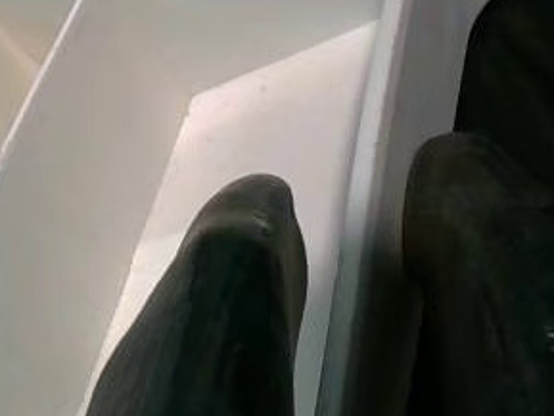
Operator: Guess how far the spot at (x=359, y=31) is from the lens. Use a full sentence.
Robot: The distance between the lens and the spot at (x=359, y=31) is 15.0 centimeters.
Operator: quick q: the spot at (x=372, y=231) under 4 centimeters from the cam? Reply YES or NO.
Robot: NO.
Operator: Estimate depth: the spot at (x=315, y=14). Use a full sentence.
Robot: From where the picture was taken, the spot at (x=315, y=14) is about 15.0 centimeters away.
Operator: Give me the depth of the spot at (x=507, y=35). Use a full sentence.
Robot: From the viewpoint of this photo, the spot at (x=507, y=35) is 13.7 centimeters away.
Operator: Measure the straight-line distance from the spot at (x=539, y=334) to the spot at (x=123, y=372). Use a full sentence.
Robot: The vector from the spot at (x=539, y=334) to the spot at (x=123, y=372) has a length of 3.5 centimeters.
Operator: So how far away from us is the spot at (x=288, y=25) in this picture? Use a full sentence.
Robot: Judging by eye, the spot at (x=288, y=25) is 15.1 centimeters from the camera.
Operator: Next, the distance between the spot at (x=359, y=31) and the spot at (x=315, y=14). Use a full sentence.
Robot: The direct distance between the spot at (x=359, y=31) and the spot at (x=315, y=14) works out to 0.9 centimeters.
